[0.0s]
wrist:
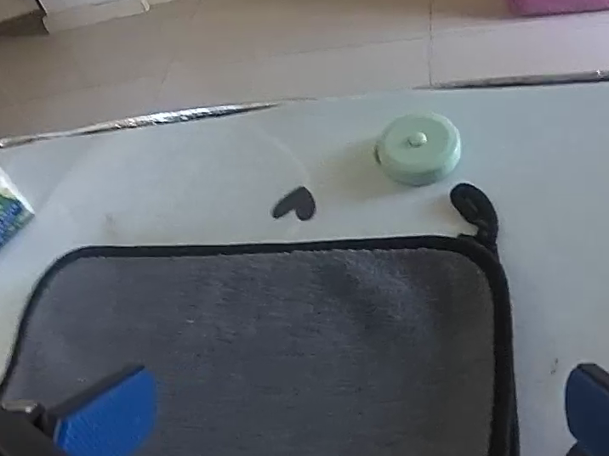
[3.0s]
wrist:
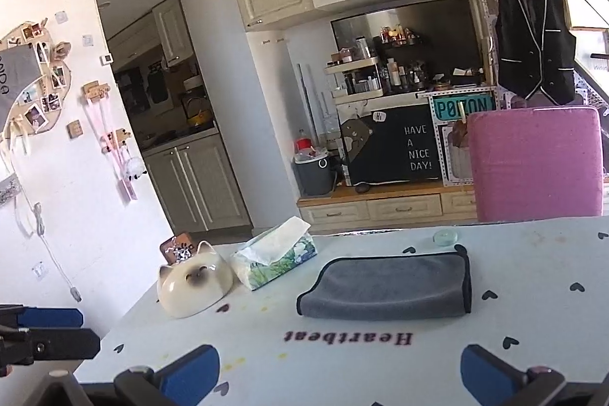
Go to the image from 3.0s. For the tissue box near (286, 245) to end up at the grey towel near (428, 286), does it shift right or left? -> right
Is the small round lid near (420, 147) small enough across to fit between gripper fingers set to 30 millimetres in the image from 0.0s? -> No.
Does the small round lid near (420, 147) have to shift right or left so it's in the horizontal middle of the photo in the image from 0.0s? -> left
